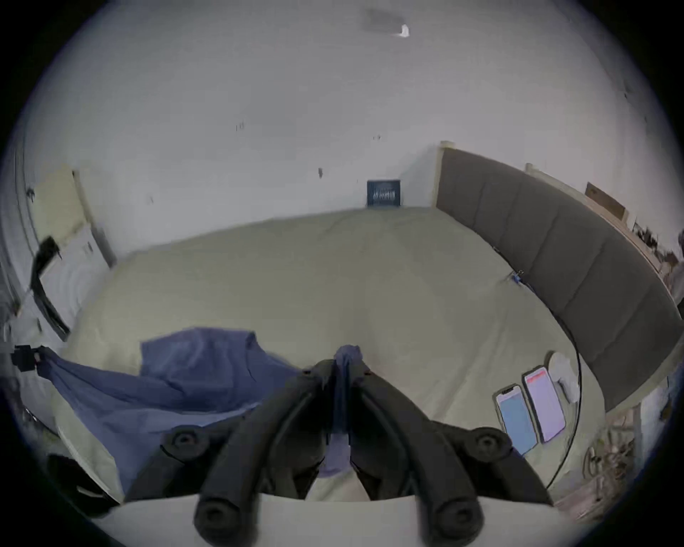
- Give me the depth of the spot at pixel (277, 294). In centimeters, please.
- About 51.3cm
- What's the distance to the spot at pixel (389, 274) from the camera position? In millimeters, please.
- About 540mm
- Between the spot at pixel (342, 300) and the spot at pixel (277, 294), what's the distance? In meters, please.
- About 0.174m
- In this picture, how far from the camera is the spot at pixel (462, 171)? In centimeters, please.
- About 66.6cm
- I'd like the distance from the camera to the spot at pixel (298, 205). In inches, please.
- About 37.2in
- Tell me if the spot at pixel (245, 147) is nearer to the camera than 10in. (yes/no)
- No
